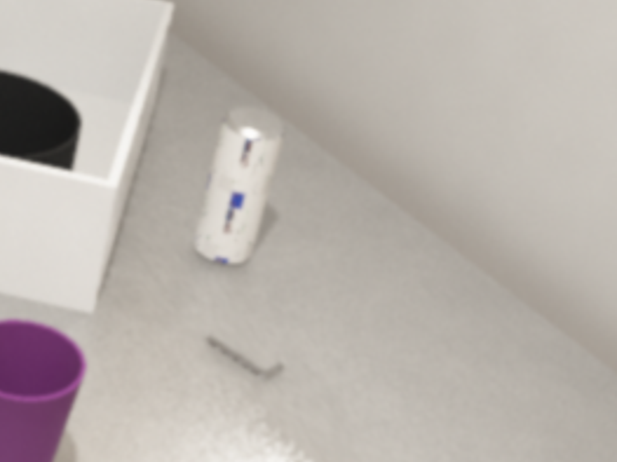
Operator: Give me the direct distance from the can at (238, 184) to point (87, 94). (in m)
Robot: 0.33 m
Operator: Estimate, in the real 3D scene, the distance from point (320, 26) to point (22, 134). (in m)
Robot: 0.40 m
Operator: how far is it point (10, 45) to point (29, 291)
(in m)
Robot: 0.41 m
Operator: what is distance of the can at (238, 184) to the camera
(in m)
Robot: 1.05 m
Operator: What is the depth value of point (29, 291)? (in m)
Robot: 0.97 m
Operator: What's the camera's distance to point (22, 134)? (in m)
Robot: 1.12 m
